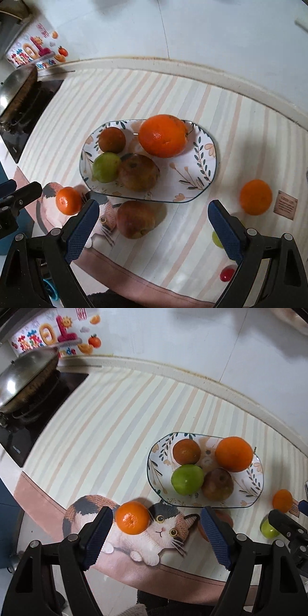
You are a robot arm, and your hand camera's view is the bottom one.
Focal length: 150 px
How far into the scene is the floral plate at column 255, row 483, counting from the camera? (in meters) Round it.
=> 0.29 m
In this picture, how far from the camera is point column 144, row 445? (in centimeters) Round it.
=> 33 cm
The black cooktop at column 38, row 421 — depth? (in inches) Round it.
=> 14 in
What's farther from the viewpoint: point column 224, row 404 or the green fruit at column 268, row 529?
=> point column 224, row 404
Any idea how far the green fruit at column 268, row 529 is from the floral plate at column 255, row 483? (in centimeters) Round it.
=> 12 cm
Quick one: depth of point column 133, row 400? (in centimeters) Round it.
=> 38 cm
